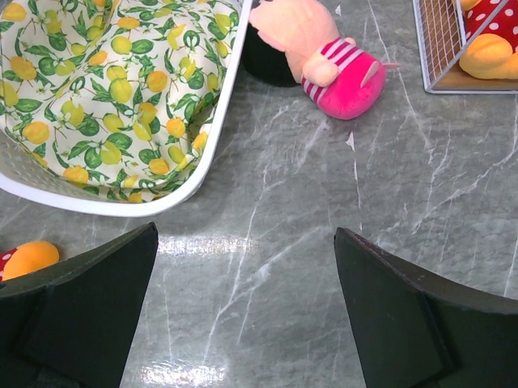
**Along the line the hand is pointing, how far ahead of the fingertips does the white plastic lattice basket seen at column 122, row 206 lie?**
92 millimeters

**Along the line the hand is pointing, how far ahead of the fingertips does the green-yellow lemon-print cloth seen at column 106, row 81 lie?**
202 millimeters

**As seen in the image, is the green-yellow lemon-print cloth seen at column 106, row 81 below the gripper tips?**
no

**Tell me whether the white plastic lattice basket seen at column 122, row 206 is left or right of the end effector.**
left

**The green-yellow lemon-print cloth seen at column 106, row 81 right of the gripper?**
no

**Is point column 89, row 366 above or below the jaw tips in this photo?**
below

